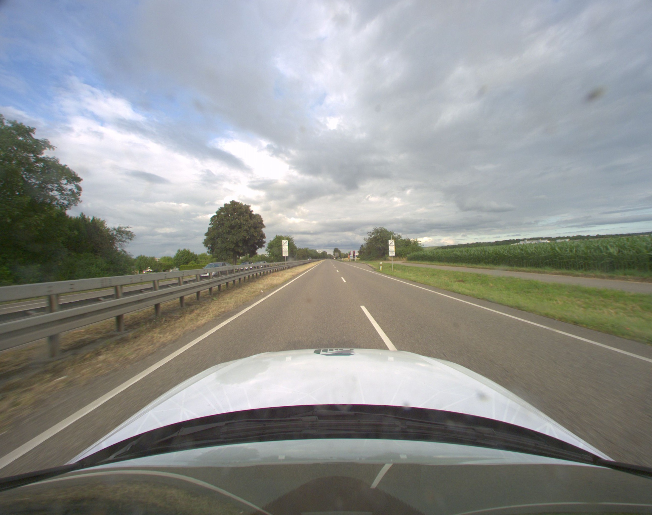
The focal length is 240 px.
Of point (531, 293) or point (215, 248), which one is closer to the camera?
point (531, 293)

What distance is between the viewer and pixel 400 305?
7835 millimetres

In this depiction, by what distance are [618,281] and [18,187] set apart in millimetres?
31009

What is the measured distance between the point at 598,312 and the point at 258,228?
49.0 meters

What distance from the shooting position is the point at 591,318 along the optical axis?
5521 mm

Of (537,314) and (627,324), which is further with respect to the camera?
(537,314)

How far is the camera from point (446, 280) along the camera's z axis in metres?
16.4

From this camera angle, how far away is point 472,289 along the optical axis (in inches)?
432

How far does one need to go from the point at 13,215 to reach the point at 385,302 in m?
20.4

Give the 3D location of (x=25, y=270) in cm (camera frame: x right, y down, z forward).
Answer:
(-1897, 90, 1517)

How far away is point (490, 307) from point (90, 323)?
9296 mm

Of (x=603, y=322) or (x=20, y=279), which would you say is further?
(x=20, y=279)

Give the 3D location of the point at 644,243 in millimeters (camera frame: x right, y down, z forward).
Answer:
(15681, -606, 12171)

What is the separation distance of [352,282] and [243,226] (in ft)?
121

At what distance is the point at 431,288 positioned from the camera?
11660mm

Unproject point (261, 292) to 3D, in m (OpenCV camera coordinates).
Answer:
(-3.11, 1.64, 11.05)

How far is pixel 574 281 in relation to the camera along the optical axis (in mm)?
11881

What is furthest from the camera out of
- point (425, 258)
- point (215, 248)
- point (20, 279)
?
point (215, 248)

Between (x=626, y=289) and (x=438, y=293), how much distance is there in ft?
22.7

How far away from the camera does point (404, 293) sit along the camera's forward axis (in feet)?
33.3

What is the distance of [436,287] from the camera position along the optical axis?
12.2 metres

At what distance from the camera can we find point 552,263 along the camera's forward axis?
16.8 metres

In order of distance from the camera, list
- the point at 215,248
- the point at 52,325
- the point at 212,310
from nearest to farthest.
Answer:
1. the point at 52,325
2. the point at 212,310
3. the point at 215,248
